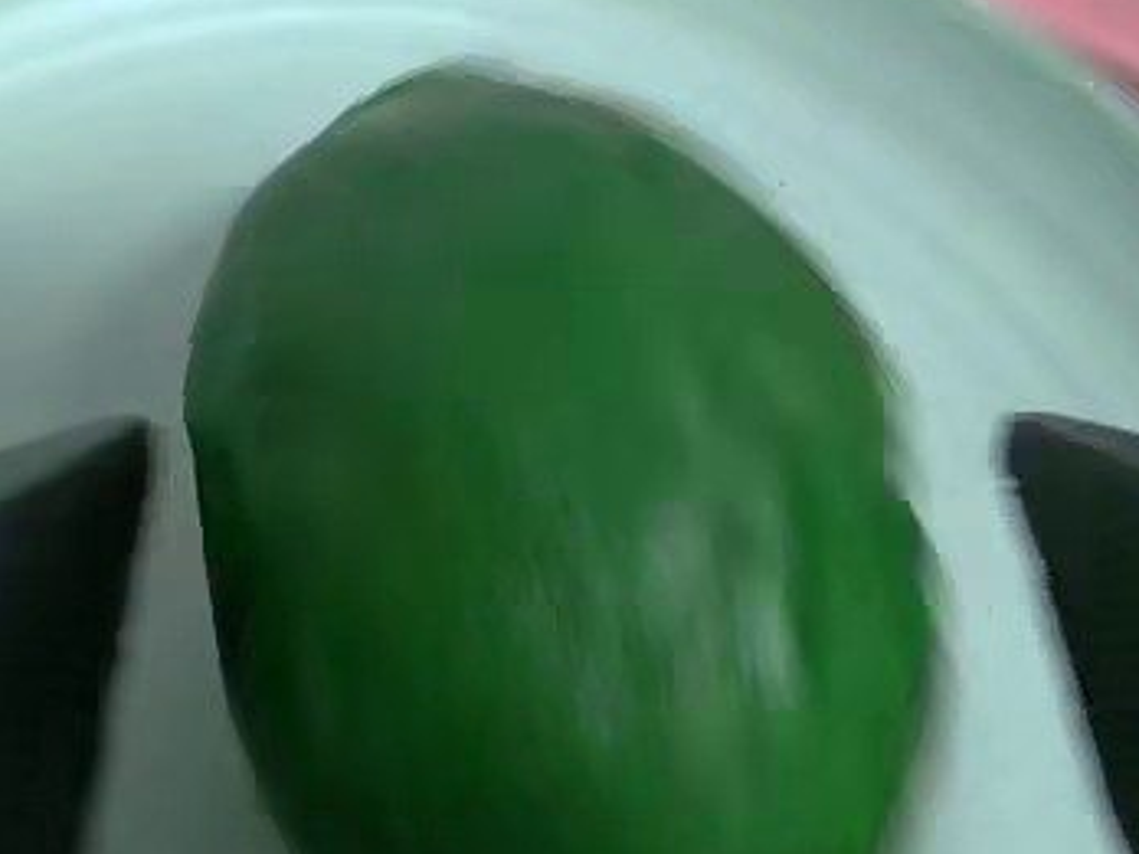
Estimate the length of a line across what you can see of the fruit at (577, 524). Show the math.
Real span ≈ 5.0 cm
Edge pixels: (211, 578), (901, 478)
Apparent span = sqrt((901 - 211)^2 + (578 - 478)^2) = 697 px
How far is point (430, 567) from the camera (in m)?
0.080
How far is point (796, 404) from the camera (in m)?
0.088
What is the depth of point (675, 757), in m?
0.075
